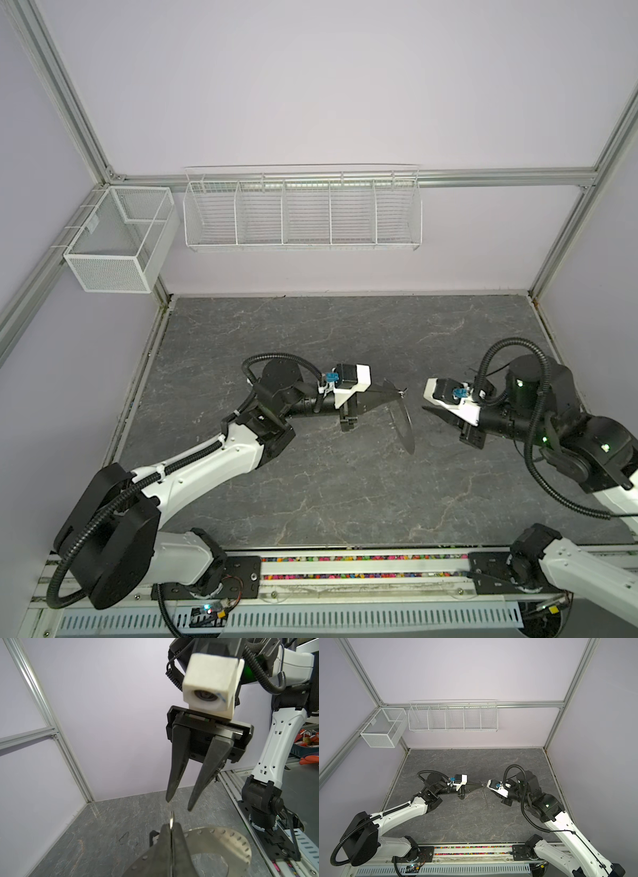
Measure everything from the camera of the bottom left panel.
What's nearer the camera in this picture, the spot at (99, 773) or the spot at (16, 690)?
Answer:
Looks like the spot at (16, 690).
How far away does the spot at (112, 738) sit from the point where this was shot?
Answer:
It's about 67.6cm away.
Which of the spot at (97, 764) and the spot at (264, 847) is the camera farther from?
Answer:
I'd go with the spot at (97, 764).
Quick one: depth of the spot at (141, 665)?
Answer:
It's roughly 55.2cm from the lens.
Range to the spot at (207, 729)?
Answer:
Estimated at 14.3cm.
